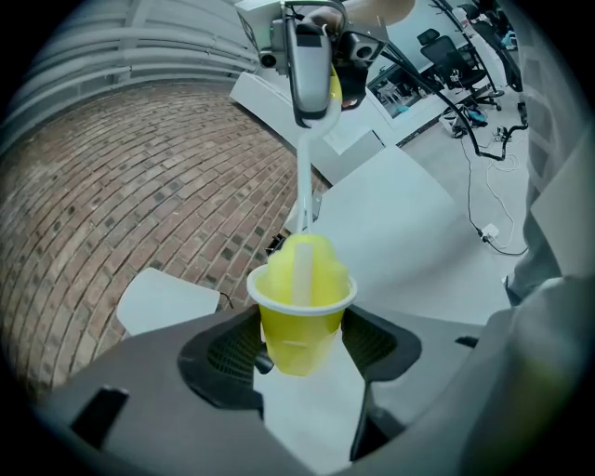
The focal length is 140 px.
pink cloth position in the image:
not in the image
